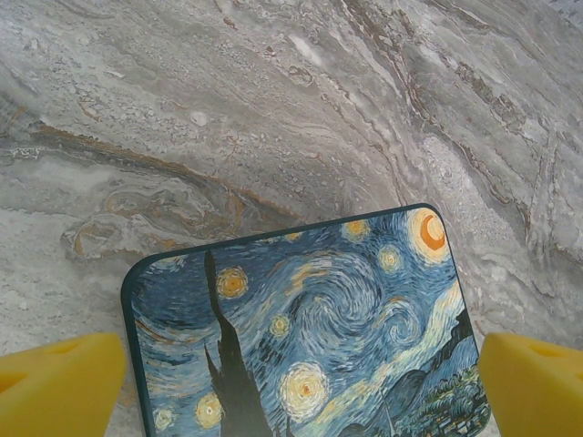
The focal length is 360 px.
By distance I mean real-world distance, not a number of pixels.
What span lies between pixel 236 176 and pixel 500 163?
30.2cm

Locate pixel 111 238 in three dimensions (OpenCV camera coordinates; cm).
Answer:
(-10.1, 1.0, 19.5)

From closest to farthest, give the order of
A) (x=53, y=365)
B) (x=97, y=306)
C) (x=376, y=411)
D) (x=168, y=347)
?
(x=53, y=365) < (x=168, y=347) < (x=376, y=411) < (x=97, y=306)

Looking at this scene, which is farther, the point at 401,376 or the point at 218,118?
the point at 218,118

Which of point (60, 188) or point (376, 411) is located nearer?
point (376, 411)

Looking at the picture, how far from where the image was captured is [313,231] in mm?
166

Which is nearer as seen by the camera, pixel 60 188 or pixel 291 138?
pixel 60 188

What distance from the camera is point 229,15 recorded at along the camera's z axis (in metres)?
0.260

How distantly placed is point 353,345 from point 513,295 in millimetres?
263

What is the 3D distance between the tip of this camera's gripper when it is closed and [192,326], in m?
0.058

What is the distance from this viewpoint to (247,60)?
0.851 ft

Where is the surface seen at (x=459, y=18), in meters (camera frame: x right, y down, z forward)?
(0.188, -0.230, 0.406)

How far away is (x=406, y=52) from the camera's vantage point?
1.142 feet

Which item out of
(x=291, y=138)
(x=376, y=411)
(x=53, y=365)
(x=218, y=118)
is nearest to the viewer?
(x=53, y=365)

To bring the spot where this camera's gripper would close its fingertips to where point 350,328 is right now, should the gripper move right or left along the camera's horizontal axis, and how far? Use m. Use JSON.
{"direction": "right", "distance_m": 0.024}

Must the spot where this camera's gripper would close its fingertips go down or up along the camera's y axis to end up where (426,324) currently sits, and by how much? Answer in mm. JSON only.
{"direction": "down", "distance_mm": 21}

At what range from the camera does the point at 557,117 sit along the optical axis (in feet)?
1.538

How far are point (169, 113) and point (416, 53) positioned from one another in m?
0.259

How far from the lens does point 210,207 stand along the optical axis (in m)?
0.224

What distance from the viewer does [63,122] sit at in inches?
7.66

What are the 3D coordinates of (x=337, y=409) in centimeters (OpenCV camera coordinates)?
(1.8, 8.3, 15.5)

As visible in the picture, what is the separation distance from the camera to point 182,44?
238mm

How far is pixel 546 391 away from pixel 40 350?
107 mm

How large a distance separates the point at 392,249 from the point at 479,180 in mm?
227

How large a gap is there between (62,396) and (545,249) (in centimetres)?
45.4

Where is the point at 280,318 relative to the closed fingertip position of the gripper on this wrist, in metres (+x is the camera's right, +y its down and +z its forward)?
(-0.008, 0.007, 0.058)

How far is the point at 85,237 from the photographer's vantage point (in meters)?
0.189
